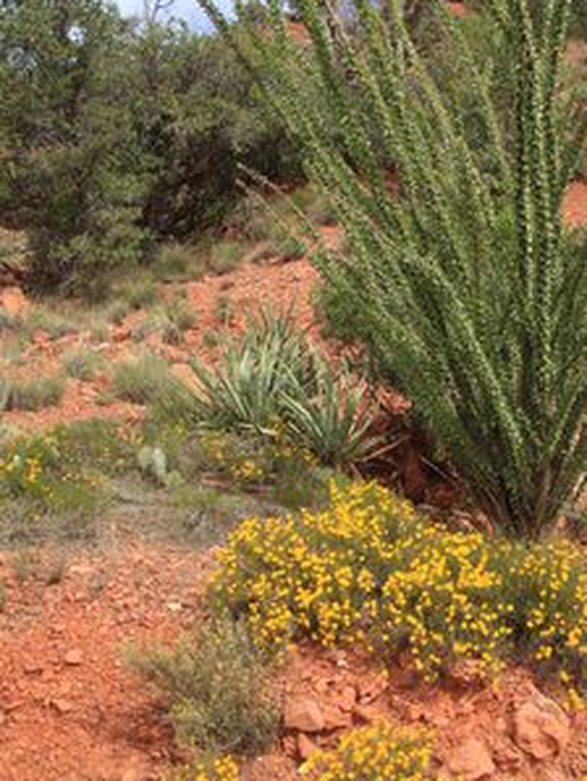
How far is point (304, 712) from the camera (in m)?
3.410
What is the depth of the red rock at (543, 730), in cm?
351.0
